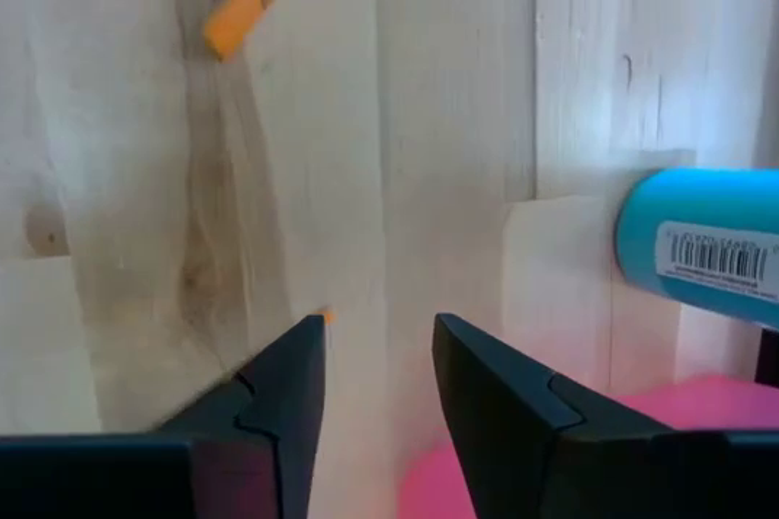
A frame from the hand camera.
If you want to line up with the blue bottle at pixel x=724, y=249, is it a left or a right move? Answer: Right
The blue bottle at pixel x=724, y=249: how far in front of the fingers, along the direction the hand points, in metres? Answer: 0.035m
